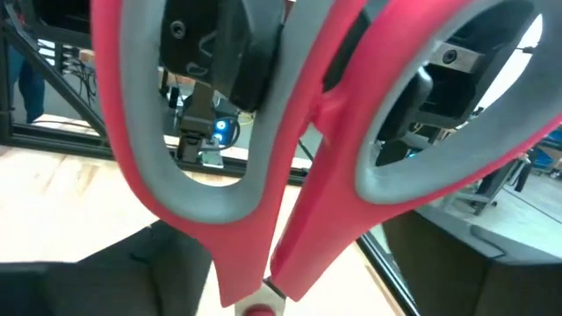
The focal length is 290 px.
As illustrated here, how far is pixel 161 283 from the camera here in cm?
6.2

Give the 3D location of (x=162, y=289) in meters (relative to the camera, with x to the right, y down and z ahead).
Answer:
(-0.026, 0.030, 0.063)

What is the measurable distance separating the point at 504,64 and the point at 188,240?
0.139 metres

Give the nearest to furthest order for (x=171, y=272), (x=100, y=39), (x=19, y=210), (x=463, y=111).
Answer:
(x=100, y=39) → (x=171, y=272) → (x=463, y=111) → (x=19, y=210)

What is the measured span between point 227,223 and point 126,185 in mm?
582

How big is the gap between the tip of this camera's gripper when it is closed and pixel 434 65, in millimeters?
82

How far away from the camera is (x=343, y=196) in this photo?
60 mm

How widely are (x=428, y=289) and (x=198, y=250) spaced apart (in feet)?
0.216

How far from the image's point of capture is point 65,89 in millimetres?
549

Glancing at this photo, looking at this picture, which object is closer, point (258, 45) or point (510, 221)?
point (258, 45)

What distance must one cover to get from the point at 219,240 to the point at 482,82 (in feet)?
0.417

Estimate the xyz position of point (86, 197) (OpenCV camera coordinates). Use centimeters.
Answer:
(-33.9, 7.4, 50.0)

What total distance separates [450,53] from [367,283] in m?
0.491

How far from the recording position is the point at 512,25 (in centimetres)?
11.2

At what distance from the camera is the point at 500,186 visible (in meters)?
3.387

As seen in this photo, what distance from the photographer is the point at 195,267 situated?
81 millimetres

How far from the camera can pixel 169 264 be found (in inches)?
2.59

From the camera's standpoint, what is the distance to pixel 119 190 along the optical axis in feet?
1.787

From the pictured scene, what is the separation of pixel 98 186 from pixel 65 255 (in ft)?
0.572

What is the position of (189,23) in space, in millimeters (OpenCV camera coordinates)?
(-28, -42, 90)

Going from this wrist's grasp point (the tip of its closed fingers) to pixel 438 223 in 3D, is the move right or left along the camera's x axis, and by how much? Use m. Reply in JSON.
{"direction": "right", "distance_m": 0.032}

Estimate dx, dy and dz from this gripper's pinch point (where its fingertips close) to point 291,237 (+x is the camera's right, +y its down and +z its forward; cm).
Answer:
(-0.8, 0.2, -3.7)

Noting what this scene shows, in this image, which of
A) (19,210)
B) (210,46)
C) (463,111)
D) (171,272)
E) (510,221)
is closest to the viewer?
(171,272)

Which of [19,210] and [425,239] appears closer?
[425,239]

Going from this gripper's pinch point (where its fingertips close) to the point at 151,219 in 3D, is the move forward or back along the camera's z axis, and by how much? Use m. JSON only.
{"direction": "forward", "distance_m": 0.390}

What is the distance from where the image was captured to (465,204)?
3546 millimetres

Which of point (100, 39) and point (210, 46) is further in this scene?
point (210, 46)
